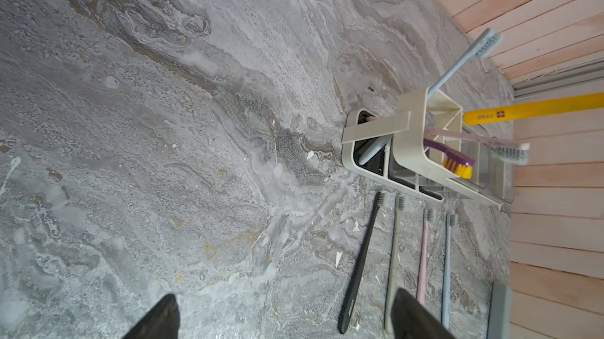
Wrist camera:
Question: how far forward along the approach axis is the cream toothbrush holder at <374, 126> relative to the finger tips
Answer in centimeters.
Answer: 22.6

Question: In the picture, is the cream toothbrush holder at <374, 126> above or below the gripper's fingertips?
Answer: above

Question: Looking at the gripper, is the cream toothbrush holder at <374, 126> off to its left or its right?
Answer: right

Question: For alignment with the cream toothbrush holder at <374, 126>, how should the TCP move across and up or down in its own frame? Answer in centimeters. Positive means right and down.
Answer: [10.6, 2.1]

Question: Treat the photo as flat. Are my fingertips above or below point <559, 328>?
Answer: above

